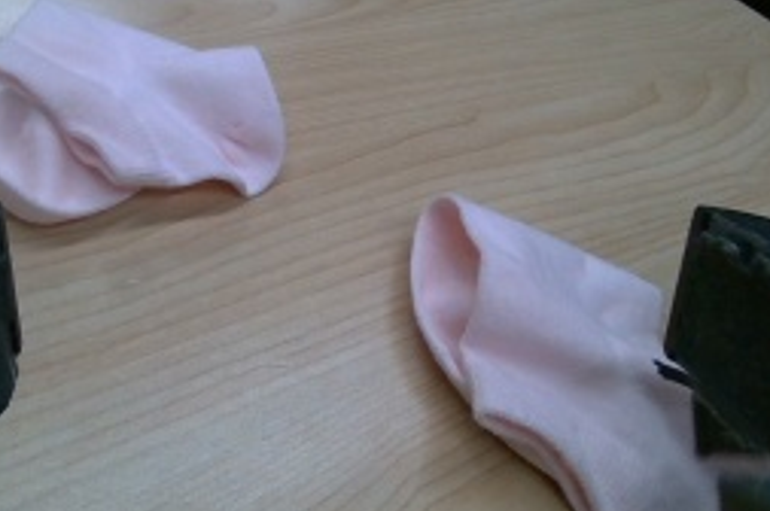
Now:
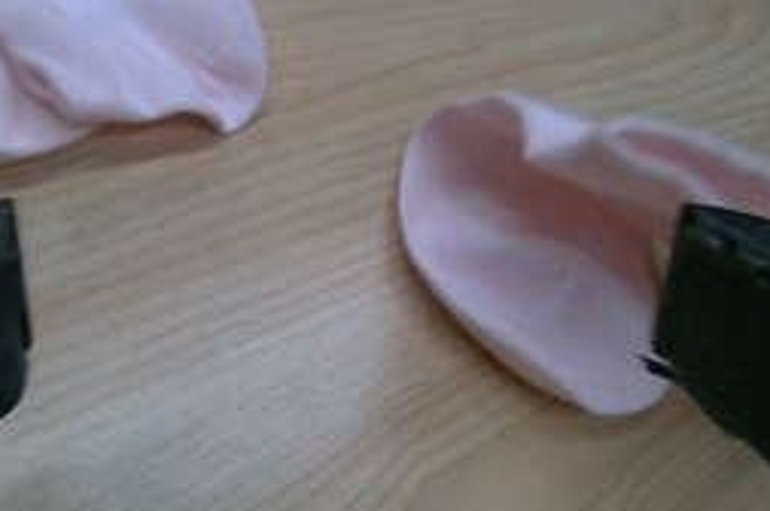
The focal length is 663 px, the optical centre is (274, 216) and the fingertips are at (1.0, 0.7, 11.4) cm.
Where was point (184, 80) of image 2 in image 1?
[212, 150]
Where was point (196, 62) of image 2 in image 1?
[222, 134]
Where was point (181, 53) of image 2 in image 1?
[209, 126]
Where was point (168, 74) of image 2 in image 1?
[199, 145]
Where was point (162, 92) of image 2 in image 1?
[194, 161]
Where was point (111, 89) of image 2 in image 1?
[150, 158]
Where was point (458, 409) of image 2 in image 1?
[454, 446]
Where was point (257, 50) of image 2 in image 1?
[276, 124]
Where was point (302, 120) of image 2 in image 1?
[316, 185]
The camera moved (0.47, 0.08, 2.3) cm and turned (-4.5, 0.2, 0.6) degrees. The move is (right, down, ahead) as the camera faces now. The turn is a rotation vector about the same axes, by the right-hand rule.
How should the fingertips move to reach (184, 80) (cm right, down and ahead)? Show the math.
In image 1: (212, 150)
Lens distortion: small
With the camera's turn undone = (212, 150) rotated by (4.5, -0.2, -0.6) degrees = (208, 98)
Disparity in x = 208 - 184 = 24 px
Pixels from centre = 208 - 274 = -66 px
Depth = (focal length * move right - pixels from centre * move ahead) / disparity = (663 * 0.47 - (-66) * 2.3) / 24 = (311.61 - (-151.8)) / 24 = 463.41 / 24 = 19.3 cm
Right of the camera = (x - centre x) * depth / focal length = (184 - 274) * 19.3 / 663 = -2.6 cm
Down from the camera = (y - centre y) * depth / focal length = (80 - 216) * 19.3 / 663 = -4.0 cm
From the fingertips = (right, down, depth) - fingertips = (-2.6, -4.0, 19.3) - (1.0, 0.7, 11.4) = (-3.6, -4.7, 7.9) cm
Between the fingers? no
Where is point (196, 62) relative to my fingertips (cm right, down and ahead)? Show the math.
In image 1: (222, 134)
Lens distortion: small
With the camera's turn undone = (222, 134) rotated by (4.5, -0.2, -0.6) degrees = (218, 81)
Disparity in x = 218 - 196 = 22 px
Pixels from centre = 218 - 274 = -56 px
Depth = (focal length * move right - pixels from centre * move ahead) / disparity = (663 * 0.47 - (-56) * 2.3) / 22 = (311.61 - (-128.8)) / 22 = 440.41 / 22 = 20.0 cm
Right of the camera = (x - centre x) * depth / focal length = (196 - 274) * 20.0 / 663 = -2.4 cm
Down from the camera = (y - centre y) * depth / focal length = (62 - 216) * 20.0 / 663 = -4.6 cm
From the fingertips = (right, down, depth) - fingertips = (-2.4, -4.6, 20.0) - (1.0, 0.7, 11.4) = (-3.4, -5.3, 8.6) cm
Between the fingers? no
